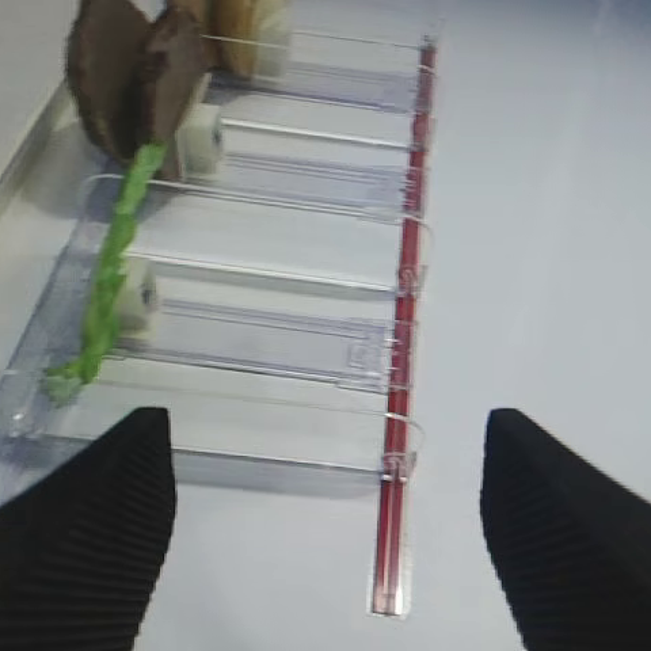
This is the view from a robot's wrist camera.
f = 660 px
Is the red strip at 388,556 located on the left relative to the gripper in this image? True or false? false
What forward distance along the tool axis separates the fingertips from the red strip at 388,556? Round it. Looks like 11 centimetres.
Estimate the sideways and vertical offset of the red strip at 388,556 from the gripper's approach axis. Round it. You'd move 2 centimetres to the right and 13 centimetres down.
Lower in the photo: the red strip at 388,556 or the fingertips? In the photo, the red strip at 388,556 appears lower than the fingertips.
